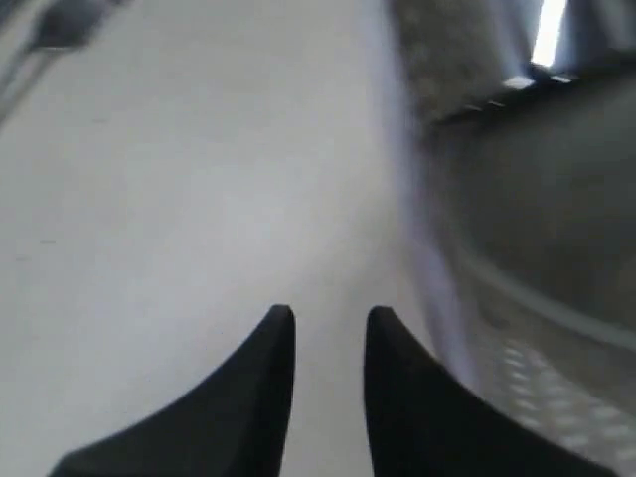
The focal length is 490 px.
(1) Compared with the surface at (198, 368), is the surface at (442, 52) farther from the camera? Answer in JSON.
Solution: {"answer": false}
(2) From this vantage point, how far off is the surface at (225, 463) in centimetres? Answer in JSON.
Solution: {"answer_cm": 5.4}
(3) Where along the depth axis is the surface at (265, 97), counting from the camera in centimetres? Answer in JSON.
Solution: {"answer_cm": 18.8}
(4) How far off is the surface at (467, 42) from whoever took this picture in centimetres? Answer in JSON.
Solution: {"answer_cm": 16.6}
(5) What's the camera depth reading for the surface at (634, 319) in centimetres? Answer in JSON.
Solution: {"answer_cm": 16.3}
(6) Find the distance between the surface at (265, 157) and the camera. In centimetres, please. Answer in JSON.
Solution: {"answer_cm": 19.0}
